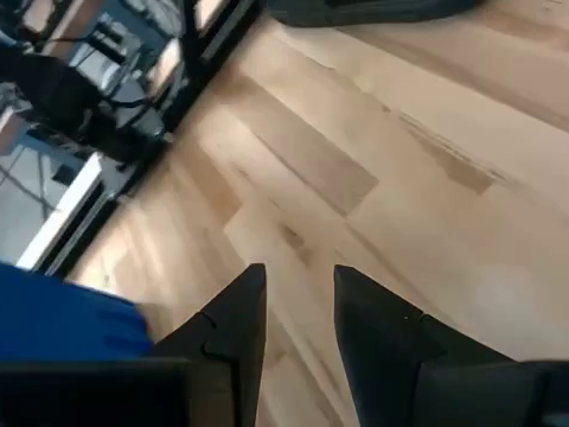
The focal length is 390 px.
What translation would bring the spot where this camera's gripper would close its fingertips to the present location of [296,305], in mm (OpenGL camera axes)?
(3, -50, -183)

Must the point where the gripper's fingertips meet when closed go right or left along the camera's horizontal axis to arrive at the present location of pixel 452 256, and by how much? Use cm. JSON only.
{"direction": "right", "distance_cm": 9.6}

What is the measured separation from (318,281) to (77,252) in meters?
0.424

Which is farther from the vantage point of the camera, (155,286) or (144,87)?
(144,87)

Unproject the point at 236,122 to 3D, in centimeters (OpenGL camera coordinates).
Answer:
(-5.4, 10.0, -42.4)

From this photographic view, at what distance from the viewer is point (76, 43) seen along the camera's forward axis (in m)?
0.395

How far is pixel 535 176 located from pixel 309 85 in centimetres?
21.2

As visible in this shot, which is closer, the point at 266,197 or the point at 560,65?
the point at 560,65

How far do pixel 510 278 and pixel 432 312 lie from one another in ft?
0.154

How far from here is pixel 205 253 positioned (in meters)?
0.382

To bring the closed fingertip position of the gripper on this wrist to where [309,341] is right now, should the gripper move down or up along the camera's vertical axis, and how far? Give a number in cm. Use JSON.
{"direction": "down", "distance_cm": 7.2}

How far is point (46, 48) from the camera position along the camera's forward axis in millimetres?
393

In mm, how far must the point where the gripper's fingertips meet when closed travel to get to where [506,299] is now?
157

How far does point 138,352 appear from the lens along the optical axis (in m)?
0.345

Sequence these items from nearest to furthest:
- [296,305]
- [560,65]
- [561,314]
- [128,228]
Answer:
1. [561,314]
2. [560,65]
3. [296,305]
4. [128,228]

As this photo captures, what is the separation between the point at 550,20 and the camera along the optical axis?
0.248m

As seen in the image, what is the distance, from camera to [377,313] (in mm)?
76

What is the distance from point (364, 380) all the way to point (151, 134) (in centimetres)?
47.7

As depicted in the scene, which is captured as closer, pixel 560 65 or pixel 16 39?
pixel 560 65

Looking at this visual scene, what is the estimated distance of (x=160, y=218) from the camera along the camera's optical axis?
455 mm

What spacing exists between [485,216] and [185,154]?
1.131 feet

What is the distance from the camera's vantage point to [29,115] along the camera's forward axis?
1.412 ft

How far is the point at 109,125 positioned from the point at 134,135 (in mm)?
33

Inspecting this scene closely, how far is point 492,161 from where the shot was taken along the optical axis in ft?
0.789

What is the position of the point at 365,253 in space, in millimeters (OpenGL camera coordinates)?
(57, -28, -273)

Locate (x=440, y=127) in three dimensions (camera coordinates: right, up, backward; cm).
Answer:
(10.8, 6.0, -27.0)

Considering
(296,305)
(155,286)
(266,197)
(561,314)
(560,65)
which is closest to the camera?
(561,314)
